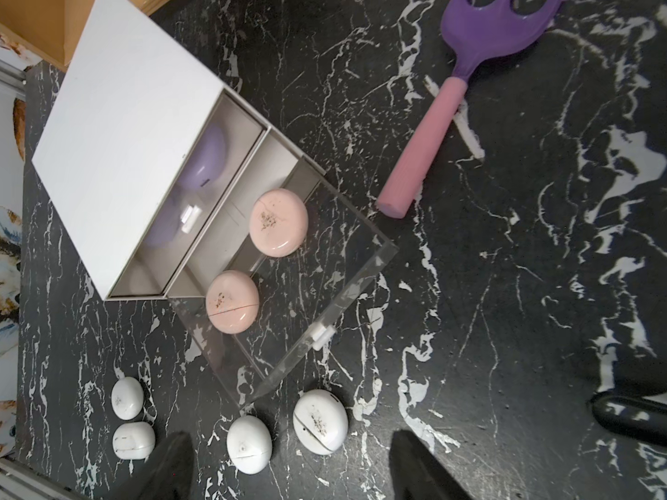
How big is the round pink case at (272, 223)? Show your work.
True size ≈ 4.7 cm
Edges: (249, 223), (307, 223)
Size in the image = 307 - 249 = 58 px
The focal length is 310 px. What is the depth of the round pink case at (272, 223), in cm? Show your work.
Distance from the camera = focal length × true size / size in the image = 310 × 4.7 / 58 = 25.1 cm
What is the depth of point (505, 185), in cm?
22.6
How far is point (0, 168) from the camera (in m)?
0.635
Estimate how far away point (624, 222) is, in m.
0.194
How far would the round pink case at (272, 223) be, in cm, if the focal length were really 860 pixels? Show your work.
Distance from the camera = focal length × true size / size in the image = 860 × 4.7 / 58 = 69.7 cm
